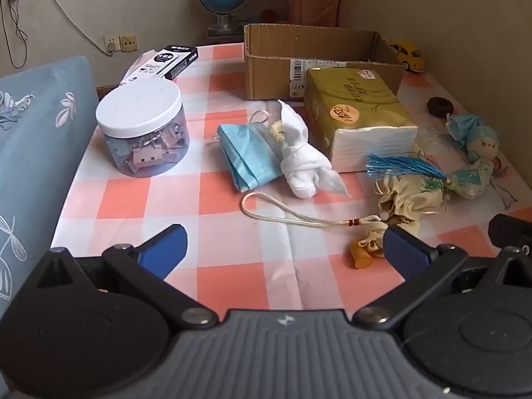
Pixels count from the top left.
The tissue pack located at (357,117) is placed, relative to the cardboard box located at (267,70), to the right in this shot.
Centring the blue tassel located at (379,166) horizontally in the photo means moving it to the left.
Carrying the tissue pack to the blue face mask means a horizontal move to the left in the frame.
The way the cardboard box located at (267,70) must go, vertically in the frame, to land at the blue face mask is down.
